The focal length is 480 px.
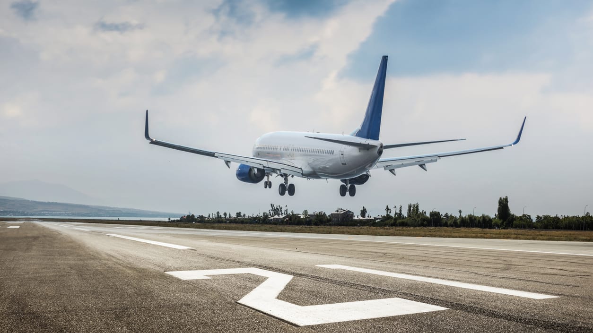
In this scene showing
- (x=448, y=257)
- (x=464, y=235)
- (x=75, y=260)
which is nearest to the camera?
(x=75, y=260)

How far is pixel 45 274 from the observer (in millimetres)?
6992

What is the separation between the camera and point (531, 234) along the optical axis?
42625mm

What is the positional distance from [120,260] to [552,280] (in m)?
7.31

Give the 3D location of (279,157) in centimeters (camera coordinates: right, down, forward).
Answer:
(-178, -95, 5119)

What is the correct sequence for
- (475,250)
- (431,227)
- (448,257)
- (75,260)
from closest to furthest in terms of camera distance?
(75,260), (448,257), (475,250), (431,227)

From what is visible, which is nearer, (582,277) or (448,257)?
(582,277)

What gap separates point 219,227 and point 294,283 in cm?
5306

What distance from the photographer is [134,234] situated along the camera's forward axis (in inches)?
902

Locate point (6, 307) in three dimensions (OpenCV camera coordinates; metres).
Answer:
(-2.72, 1.33, 4.52)

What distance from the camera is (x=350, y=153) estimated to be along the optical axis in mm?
42250

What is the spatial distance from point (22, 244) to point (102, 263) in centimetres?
773

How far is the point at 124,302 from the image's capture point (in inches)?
186

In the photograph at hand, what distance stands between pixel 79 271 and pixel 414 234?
32949 mm

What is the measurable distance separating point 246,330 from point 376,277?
352 centimetres

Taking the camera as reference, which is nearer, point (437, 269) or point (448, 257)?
point (437, 269)

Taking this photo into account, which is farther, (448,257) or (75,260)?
(448,257)

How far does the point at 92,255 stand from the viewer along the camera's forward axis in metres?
10.1

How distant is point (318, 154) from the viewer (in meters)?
45.4

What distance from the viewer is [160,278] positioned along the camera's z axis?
6449mm

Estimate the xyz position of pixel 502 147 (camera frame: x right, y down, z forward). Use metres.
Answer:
(17.03, -1.60, 39.88)

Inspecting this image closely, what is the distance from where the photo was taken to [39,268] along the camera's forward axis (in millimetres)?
7797

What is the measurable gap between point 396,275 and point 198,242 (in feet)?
34.4
